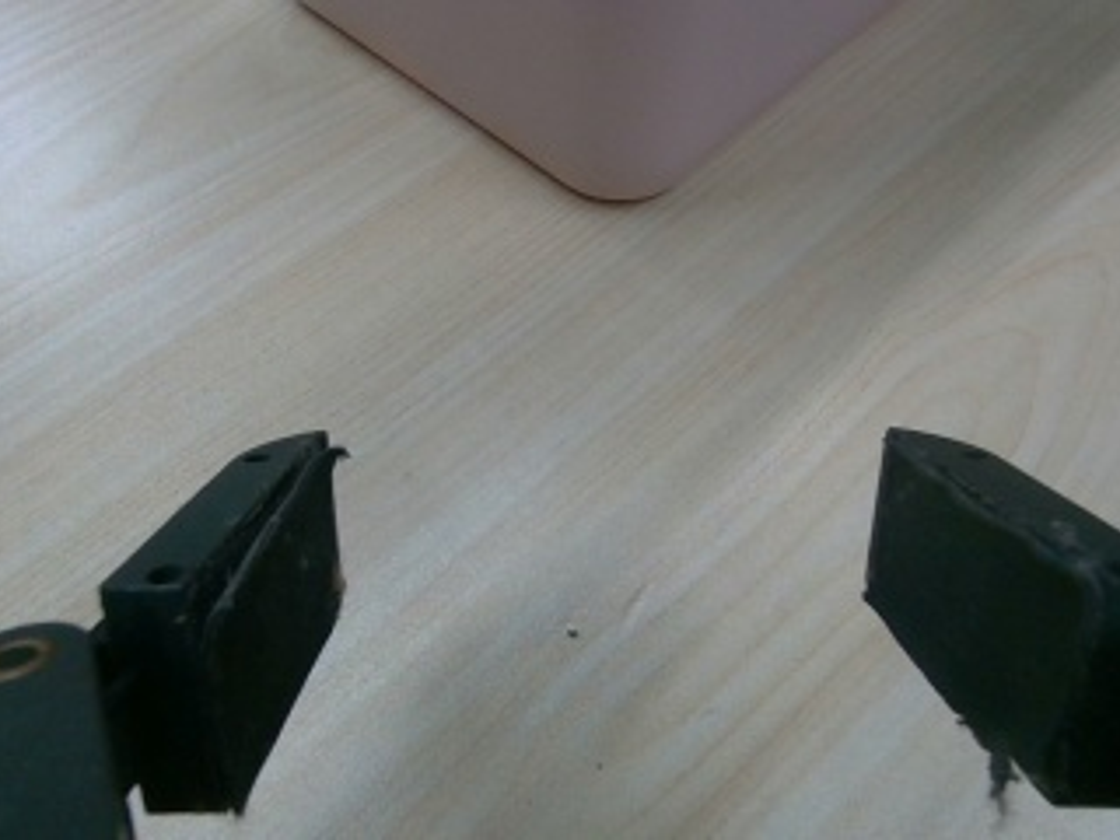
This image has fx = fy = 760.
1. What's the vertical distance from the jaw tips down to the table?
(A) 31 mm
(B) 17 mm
(A)
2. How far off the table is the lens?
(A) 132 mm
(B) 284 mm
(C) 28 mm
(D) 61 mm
(A)
